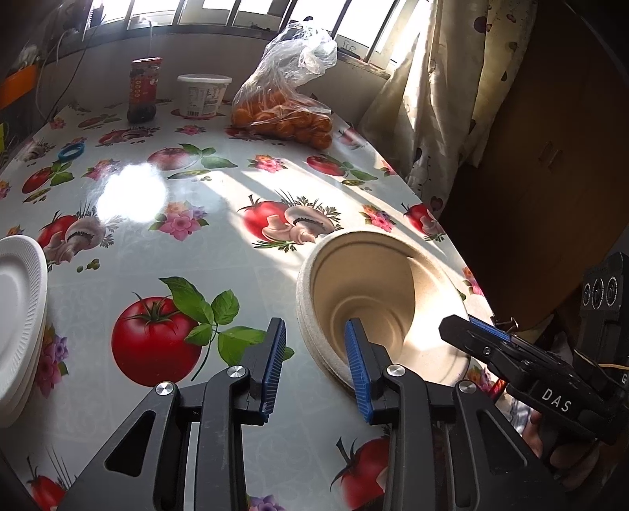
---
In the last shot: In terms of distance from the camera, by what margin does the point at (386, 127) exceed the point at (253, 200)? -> It's 39.5 centimetres deeper.
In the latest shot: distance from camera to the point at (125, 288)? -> 14.6 centimetres or so.
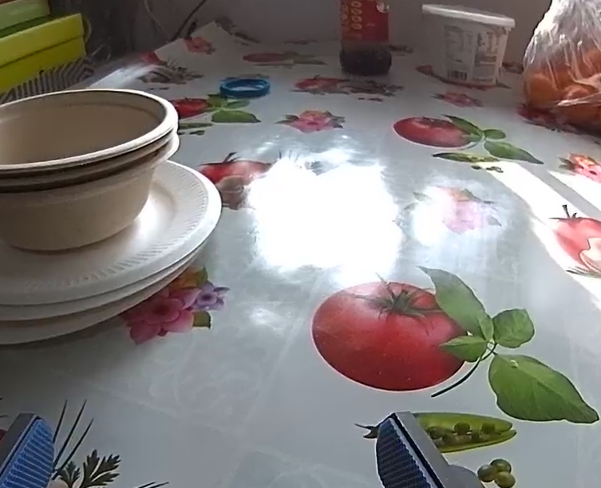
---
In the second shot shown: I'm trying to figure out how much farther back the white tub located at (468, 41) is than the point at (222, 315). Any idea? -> 30.6 centimetres behind.
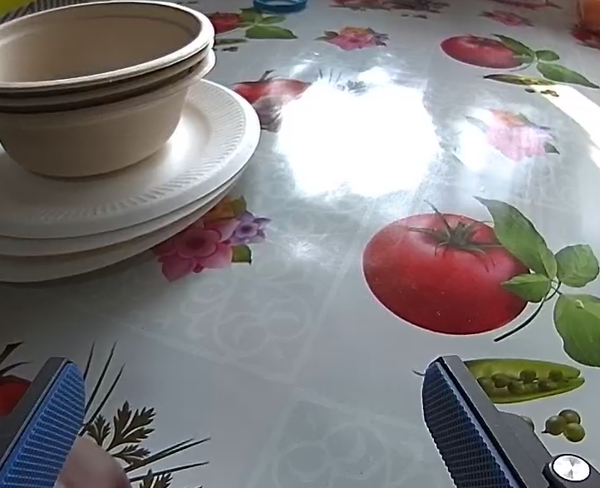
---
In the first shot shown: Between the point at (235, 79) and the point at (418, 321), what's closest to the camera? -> That would be the point at (418, 321).
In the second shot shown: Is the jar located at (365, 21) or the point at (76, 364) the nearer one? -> I'd say the point at (76, 364).
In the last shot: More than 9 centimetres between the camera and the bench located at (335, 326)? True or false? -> true
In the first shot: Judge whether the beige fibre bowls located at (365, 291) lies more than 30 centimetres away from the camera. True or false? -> false
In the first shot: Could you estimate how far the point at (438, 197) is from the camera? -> About 59.0 centimetres from the camera.
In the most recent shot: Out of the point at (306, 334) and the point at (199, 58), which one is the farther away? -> The point at (199, 58) is the more distant one.
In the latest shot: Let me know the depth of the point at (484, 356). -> Approximately 16.6 centimetres.
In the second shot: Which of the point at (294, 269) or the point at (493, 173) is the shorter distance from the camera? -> The closer one is the point at (294, 269).
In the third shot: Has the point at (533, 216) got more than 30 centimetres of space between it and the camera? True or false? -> false
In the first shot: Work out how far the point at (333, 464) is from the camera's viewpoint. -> I'd estimate 11.6 centimetres.
